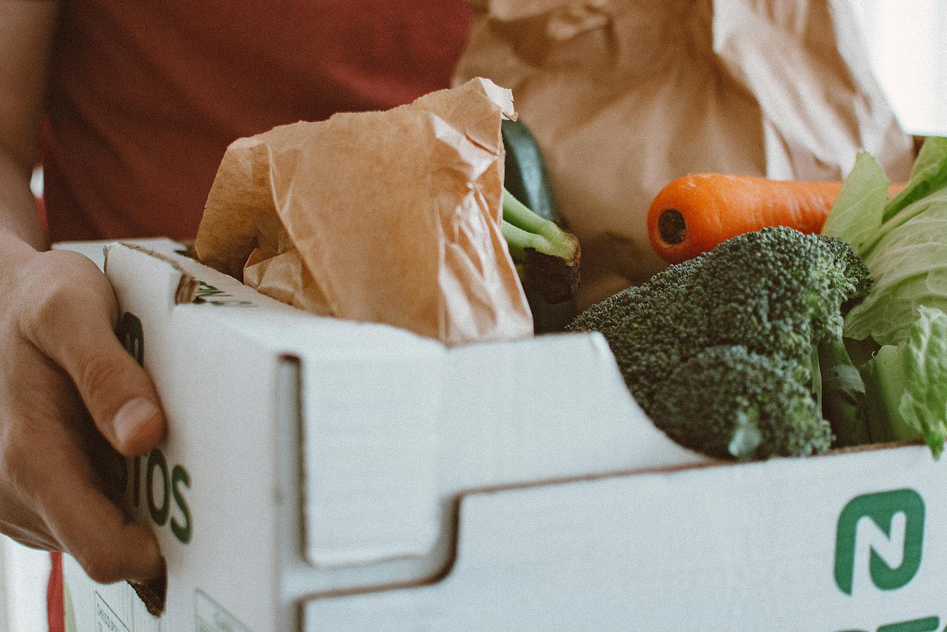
### Which is nearer to the camera, would you say: the orange carrot at (733, 210) or the crumpled paper bag at (677, 54)?
orange carrot

### How far is the crumpled paper bag at (677, 54) located from the orange carrot at (733, 210), in metres? Digits only.
0.143

